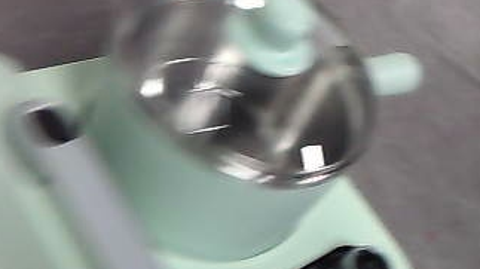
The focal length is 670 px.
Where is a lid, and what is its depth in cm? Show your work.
Location: (226, 52)
Endpoints: (176, 139), (313, 2)
Size in pixels = sqrt((313 - 176)**2 + (139 - 2)**2) = 194 px
Physical size ~ 10.6 cm
Depth = focal length * physical size / size in pixels = 670 * 10.6 / 194 = 36.6 cm
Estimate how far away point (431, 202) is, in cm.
59.9
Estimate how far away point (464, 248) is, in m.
0.583
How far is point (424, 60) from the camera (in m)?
0.732
